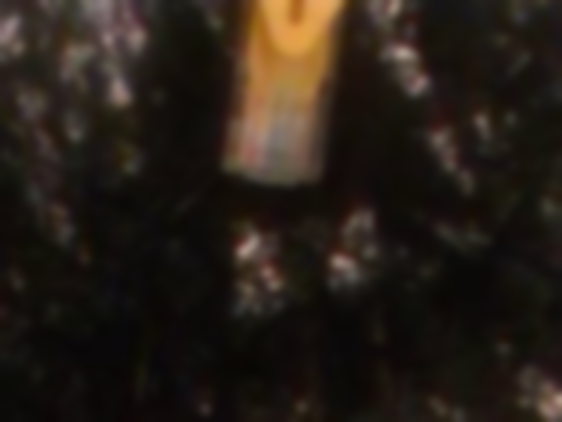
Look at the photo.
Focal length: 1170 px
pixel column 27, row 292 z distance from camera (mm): 144
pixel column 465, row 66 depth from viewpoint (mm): 146
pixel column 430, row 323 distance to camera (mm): 133
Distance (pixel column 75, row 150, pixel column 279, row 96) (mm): 31
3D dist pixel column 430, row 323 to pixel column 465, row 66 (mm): 34
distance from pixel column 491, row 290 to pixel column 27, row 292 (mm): 56
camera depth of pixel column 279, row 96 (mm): 135
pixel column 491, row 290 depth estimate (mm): 134
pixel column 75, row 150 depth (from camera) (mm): 151
